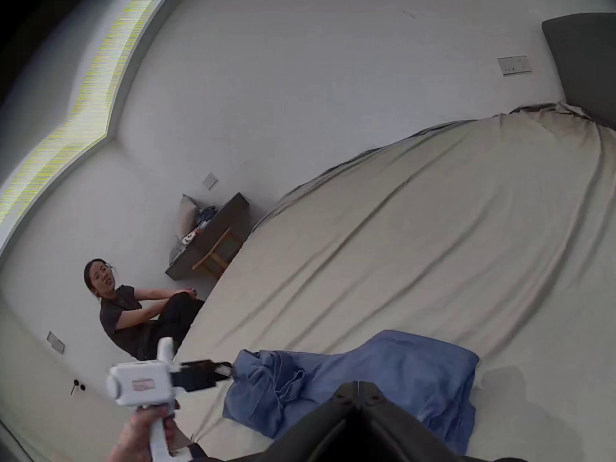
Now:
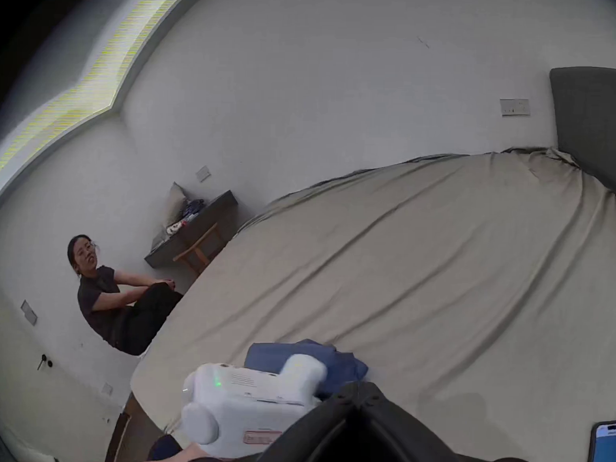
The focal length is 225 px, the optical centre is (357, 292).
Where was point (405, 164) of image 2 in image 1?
[411, 138]
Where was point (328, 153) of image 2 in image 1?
[331, 139]
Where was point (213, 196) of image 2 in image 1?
[223, 201]
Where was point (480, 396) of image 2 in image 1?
[524, 377]
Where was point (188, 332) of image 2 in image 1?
[210, 337]
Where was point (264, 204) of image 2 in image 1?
[275, 200]
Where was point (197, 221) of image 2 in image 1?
[210, 227]
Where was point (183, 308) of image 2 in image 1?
[205, 314]
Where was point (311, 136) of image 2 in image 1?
[311, 125]
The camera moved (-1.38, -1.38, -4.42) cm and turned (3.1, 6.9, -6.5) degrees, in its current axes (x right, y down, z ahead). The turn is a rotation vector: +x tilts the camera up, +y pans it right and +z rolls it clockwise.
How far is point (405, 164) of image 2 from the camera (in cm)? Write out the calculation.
Match in image 1: (411, 138)
Lens distortion: too large to triangulate
Depth by eye ≈ 109.3 cm
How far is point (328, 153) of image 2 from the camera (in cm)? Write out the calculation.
Match in image 1: (331, 139)
Lens distortion: too large to triangulate
Depth by eye ≈ 118.1 cm
